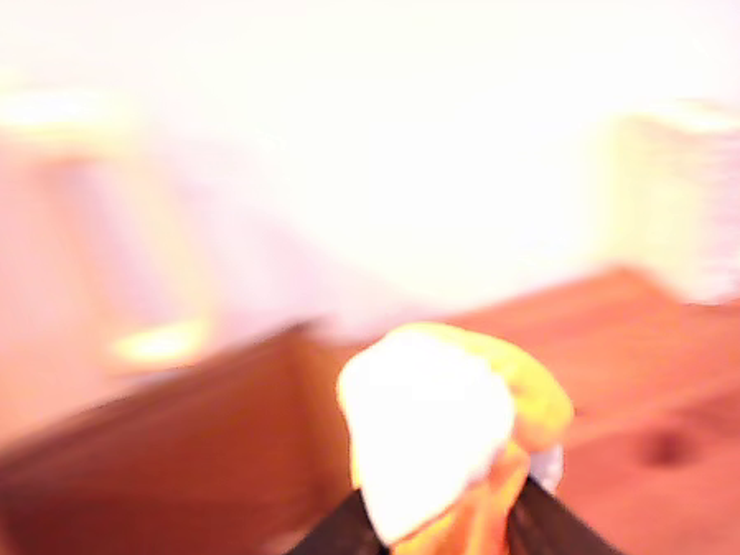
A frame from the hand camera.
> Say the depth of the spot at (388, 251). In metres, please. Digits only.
0.610
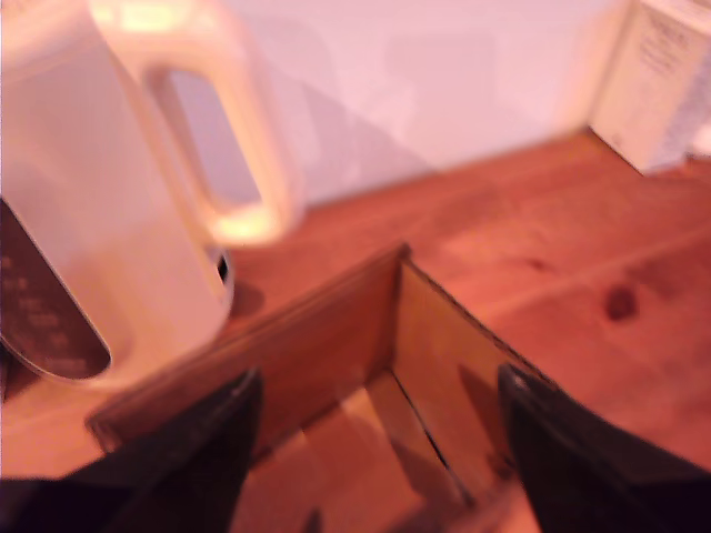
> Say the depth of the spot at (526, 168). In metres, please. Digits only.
0.567
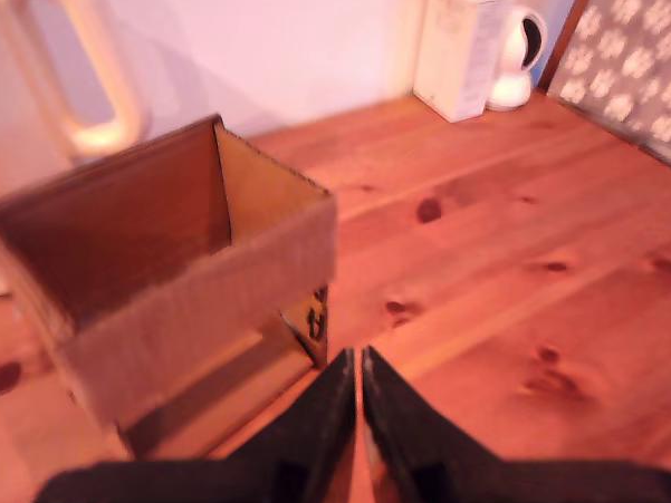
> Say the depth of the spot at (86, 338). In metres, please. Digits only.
0.213
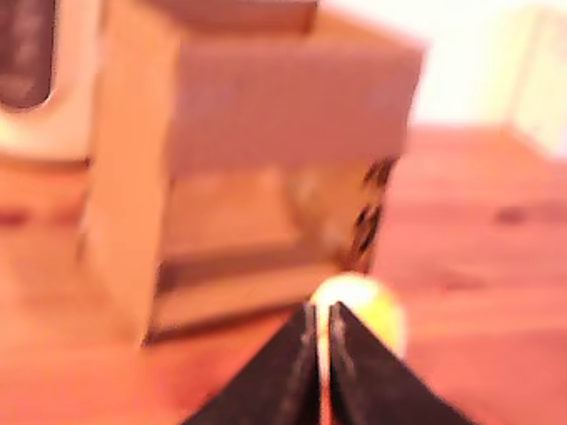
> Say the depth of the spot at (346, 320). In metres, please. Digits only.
0.120
